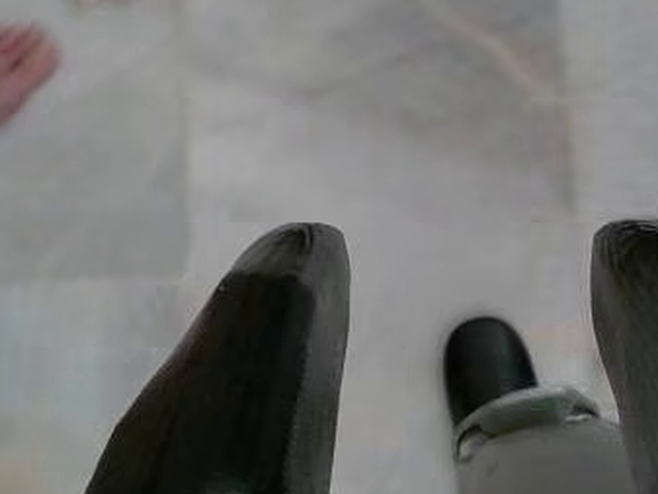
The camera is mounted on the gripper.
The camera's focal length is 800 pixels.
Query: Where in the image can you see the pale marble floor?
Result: <368, 112>
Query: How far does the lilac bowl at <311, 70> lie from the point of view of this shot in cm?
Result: not visible
